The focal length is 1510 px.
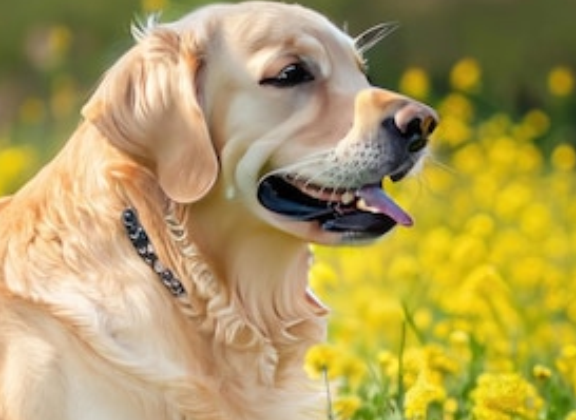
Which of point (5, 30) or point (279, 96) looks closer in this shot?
point (279, 96)

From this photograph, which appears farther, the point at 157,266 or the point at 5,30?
the point at 5,30

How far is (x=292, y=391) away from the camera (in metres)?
3.08

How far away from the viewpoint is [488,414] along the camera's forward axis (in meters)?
3.01

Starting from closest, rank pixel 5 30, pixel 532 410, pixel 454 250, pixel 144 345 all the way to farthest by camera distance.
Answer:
pixel 144 345
pixel 532 410
pixel 454 250
pixel 5 30

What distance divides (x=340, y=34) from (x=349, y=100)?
174mm

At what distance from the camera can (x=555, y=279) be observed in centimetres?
547

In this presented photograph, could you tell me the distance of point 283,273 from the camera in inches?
121

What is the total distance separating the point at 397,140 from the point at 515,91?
9050mm

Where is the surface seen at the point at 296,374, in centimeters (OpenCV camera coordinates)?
(2, 34, 311)

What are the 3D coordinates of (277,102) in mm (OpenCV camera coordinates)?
(-21, -212, 2975)

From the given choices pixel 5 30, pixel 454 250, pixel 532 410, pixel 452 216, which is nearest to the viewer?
pixel 532 410

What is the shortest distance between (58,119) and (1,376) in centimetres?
710

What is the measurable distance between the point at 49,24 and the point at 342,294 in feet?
23.8

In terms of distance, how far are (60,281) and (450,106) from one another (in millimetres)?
5869

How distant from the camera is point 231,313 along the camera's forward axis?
3002mm

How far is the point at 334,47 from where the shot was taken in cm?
302

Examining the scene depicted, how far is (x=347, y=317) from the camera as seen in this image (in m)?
5.75

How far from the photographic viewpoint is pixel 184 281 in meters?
2.97

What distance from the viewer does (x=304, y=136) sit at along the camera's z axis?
2940 mm

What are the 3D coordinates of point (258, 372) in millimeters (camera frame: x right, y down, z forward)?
(-59, 327, 3031)

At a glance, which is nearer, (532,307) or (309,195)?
(309,195)

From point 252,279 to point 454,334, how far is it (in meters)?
1.09
